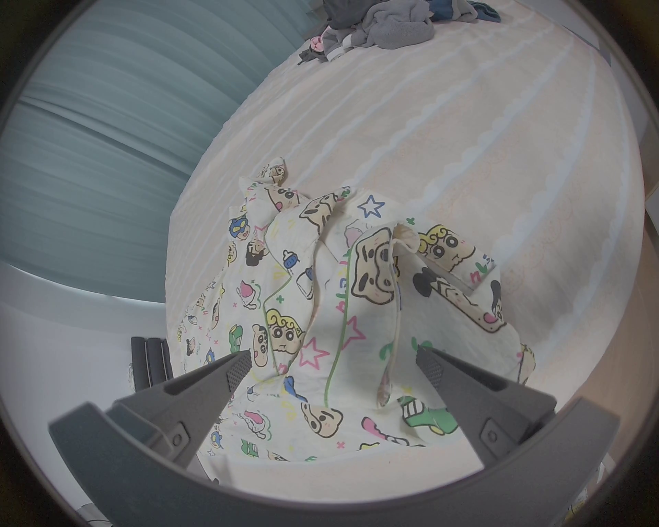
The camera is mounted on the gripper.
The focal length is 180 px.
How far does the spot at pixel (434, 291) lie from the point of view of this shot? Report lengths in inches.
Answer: 4.0 in
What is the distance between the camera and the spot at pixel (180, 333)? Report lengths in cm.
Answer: 37.8 cm
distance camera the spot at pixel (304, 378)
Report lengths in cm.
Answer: 12.0 cm
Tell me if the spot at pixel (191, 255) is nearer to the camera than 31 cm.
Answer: nope
